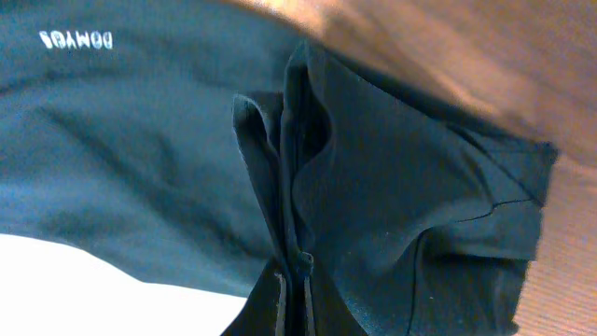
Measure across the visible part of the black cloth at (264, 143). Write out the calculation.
Physical size ~ 19.4 cm
Edge pixels: (220, 292), (297, 35)
Size in pixels = sqrt((297 - 220)**2 + (292 - 35)**2) = 268 px
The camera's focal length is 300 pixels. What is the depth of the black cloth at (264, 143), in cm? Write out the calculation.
Distance from the camera = focal length * physical size / size in pixels = 300 * 19.4 / 268 = 21.7 cm
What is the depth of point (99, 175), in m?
0.198
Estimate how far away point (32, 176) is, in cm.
19.6
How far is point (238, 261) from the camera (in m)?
0.214
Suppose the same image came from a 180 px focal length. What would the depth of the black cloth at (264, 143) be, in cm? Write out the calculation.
Distance from the camera = focal length * physical size / size in pixels = 180 * 19.4 / 268 = 13.0 cm
